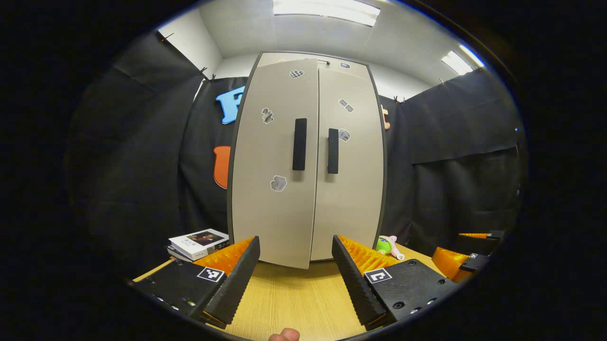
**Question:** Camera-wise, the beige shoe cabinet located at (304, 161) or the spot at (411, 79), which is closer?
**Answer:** beige shoe cabinet located at (304, 161)

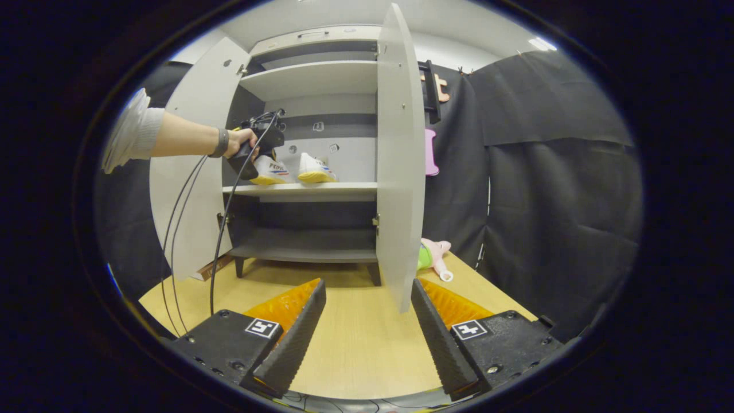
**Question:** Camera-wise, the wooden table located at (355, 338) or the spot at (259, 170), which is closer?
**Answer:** wooden table located at (355, 338)

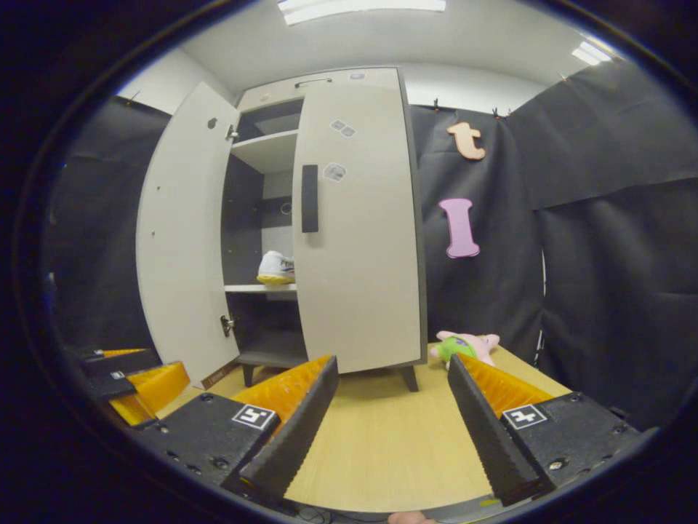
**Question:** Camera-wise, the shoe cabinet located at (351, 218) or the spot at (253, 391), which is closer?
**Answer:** spot at (253, 391)

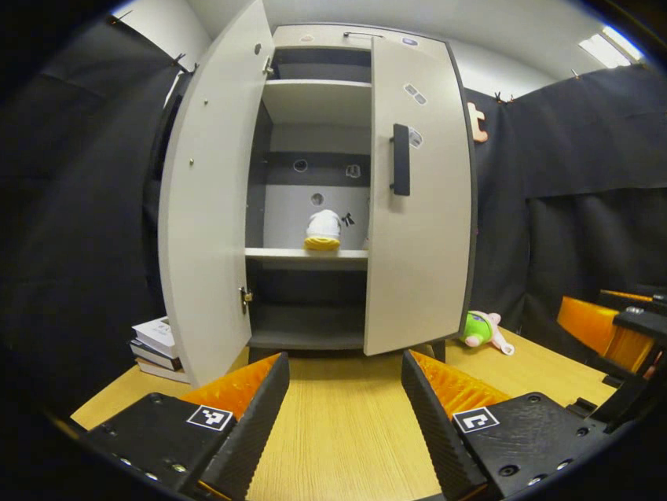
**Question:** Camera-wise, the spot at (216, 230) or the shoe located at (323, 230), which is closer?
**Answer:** spot at (216, 230)

